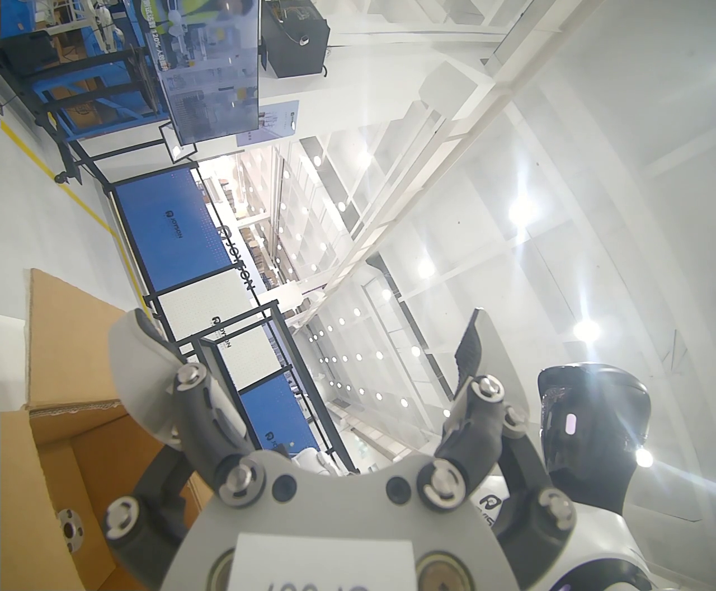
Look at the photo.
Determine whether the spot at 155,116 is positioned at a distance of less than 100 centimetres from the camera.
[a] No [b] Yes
[a] No
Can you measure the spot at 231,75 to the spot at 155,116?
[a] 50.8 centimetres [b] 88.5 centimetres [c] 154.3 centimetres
[b] 88.5 centimetres
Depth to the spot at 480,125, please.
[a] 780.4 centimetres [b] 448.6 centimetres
[b] 448.6 centimetres
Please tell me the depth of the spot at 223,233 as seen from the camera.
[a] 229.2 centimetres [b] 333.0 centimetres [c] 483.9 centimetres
[b] 333.0 centimetres
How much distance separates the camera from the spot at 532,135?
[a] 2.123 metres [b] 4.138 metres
[b] 4.138 metres
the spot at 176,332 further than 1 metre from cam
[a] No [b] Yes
[b] Yes
